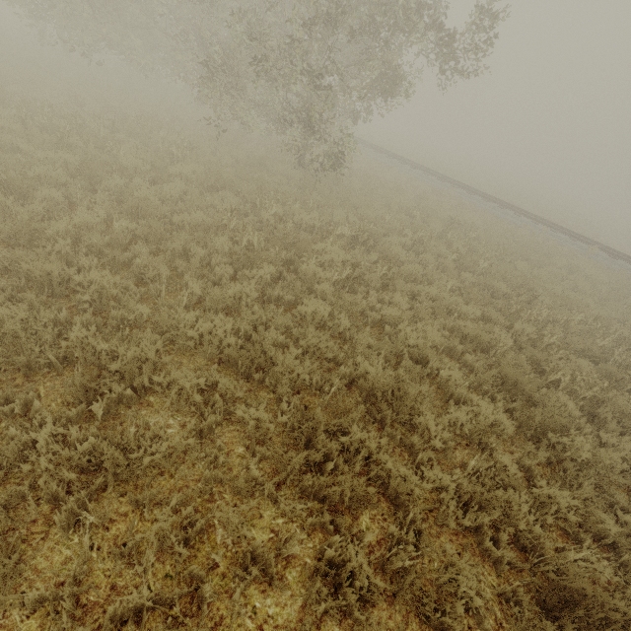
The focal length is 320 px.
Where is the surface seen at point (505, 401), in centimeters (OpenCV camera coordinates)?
(344, 156, 571)

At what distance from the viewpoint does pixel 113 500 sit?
10.2 feet

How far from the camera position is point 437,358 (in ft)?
19.7

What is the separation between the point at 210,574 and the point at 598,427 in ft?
23.0

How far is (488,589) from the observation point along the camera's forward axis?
3.45m

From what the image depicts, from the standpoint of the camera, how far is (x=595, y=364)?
27.1 feet

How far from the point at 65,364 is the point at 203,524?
2820 millimetres

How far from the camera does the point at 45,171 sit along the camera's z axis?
7.12 m

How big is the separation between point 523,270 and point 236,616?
13.1m

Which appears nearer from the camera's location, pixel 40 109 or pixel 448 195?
pixel 40 109

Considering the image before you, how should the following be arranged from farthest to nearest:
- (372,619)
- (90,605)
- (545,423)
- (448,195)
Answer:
(448,195) > (545,423) > (372,619) > (90,605)

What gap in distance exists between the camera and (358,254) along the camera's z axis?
8.67 meters

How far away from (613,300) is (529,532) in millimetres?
12099

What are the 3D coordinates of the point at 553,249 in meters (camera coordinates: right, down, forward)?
(11.49, -3.16, 15.22)

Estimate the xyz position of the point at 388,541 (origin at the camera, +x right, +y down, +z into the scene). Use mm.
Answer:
(824, 2538, 3539)

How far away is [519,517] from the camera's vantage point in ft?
12.2

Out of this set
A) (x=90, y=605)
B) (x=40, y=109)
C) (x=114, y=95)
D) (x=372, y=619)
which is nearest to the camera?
(x=90, y=605)

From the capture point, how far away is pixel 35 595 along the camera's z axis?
2.49 m

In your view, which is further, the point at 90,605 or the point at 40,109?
the point at 40,109

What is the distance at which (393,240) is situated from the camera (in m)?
9.91

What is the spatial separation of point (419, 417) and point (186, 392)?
3155 millimetres

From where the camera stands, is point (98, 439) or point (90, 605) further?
point (98, 439)
